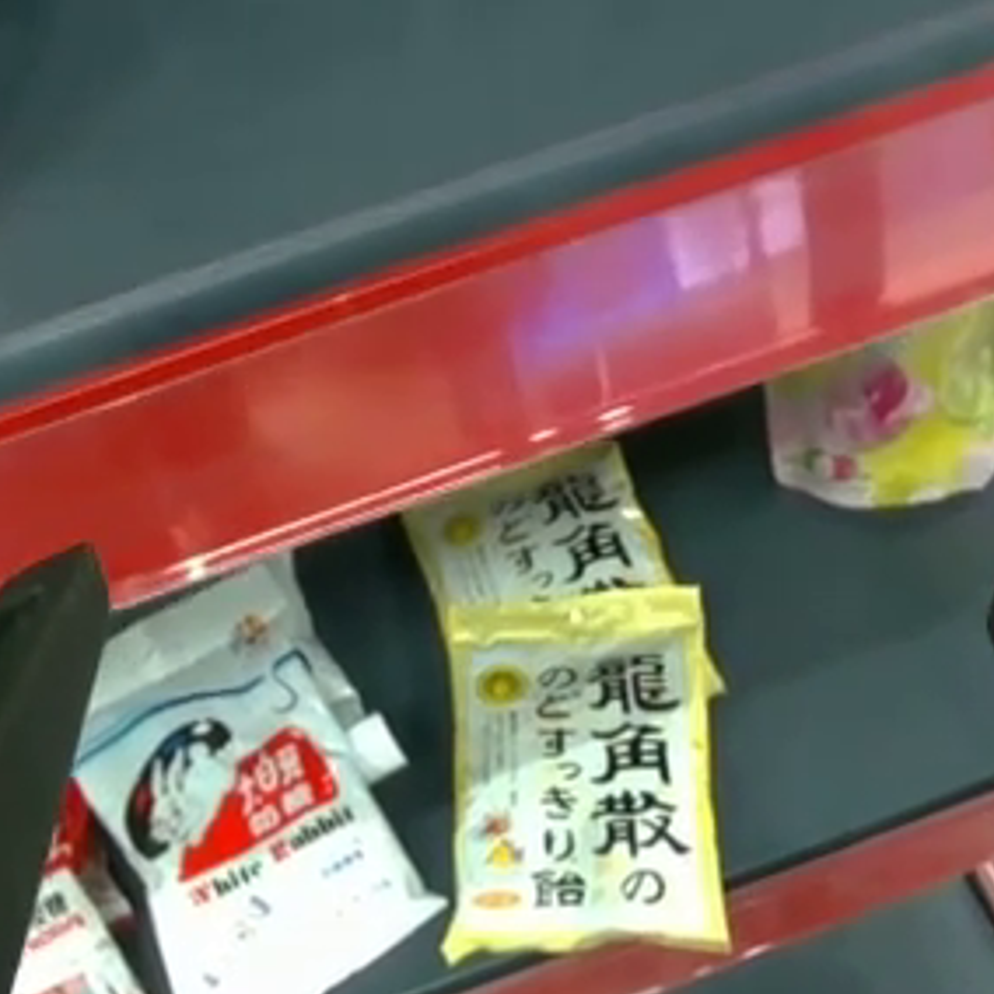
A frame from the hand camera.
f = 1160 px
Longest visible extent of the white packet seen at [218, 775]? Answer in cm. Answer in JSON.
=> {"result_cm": 18}
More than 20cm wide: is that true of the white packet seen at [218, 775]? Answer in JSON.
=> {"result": false}
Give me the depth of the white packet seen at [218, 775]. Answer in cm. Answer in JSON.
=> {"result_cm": 58}
